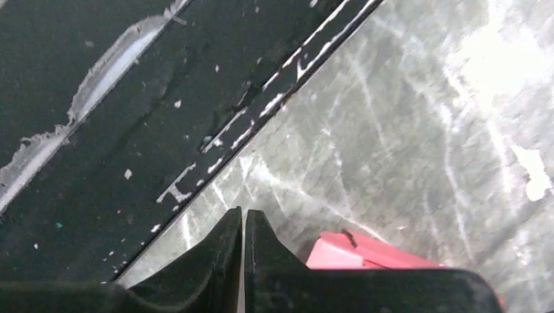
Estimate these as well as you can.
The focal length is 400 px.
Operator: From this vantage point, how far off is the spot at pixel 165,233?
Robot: around 0.194 m
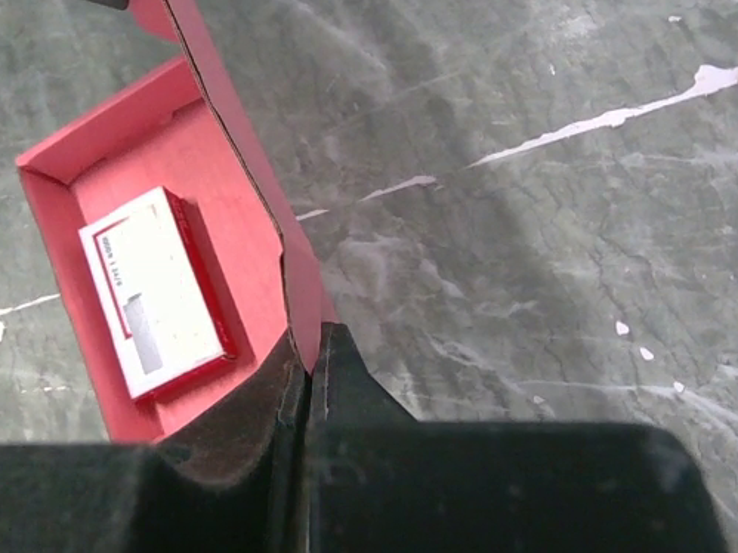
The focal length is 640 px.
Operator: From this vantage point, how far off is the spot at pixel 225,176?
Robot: around 0.242 m
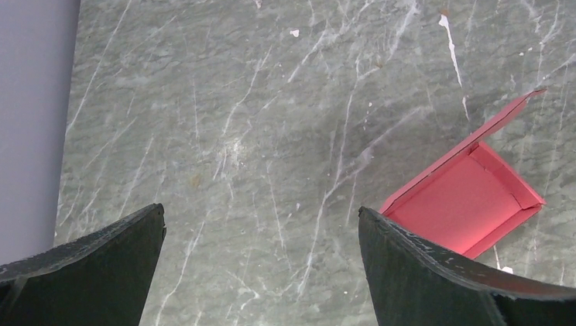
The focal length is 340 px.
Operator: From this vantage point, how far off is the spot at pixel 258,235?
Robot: around 0.370 m
